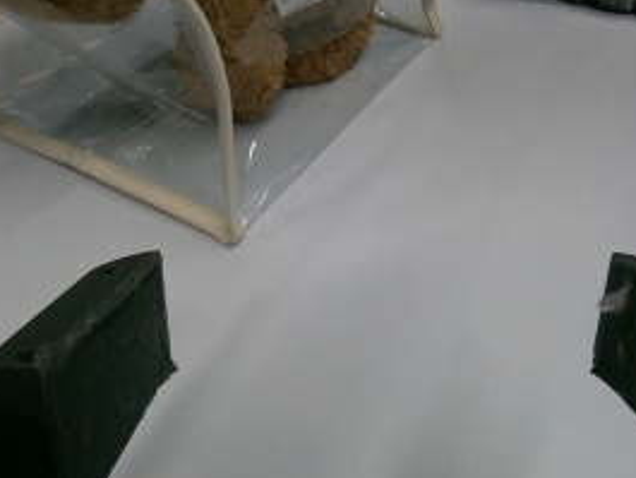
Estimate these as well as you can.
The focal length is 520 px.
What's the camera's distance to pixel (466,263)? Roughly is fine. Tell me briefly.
Depth: 249 mm.

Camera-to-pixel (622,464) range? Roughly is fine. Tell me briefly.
Its depth is about 186 mm.

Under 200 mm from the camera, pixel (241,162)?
no

